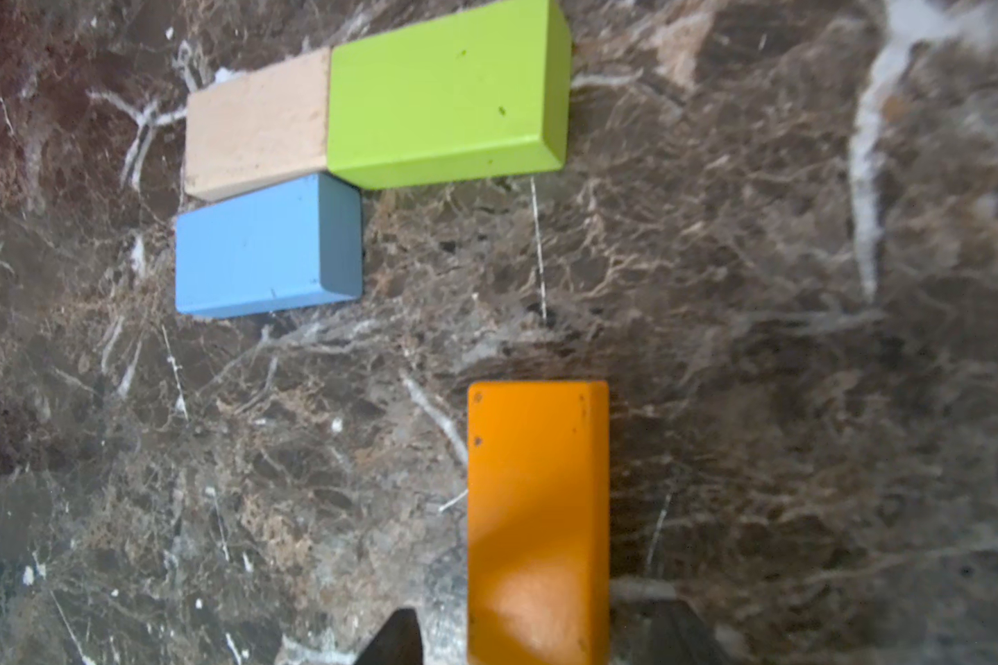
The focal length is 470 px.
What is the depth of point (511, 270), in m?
0.114
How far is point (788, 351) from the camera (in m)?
0.091
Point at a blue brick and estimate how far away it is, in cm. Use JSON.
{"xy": [266, 247], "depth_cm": 12.6}
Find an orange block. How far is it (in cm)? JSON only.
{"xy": [539, 473], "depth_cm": 9.4}
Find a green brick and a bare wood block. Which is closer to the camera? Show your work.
Green brick: pixel (447, 91), depth ≈ 10.4 cm
Bare wood block: pixel (257, 120), depth ≈ 13.0 cm
Comparison: 10.4 < 13.0
Closer: green brick
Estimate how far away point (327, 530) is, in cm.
13.6
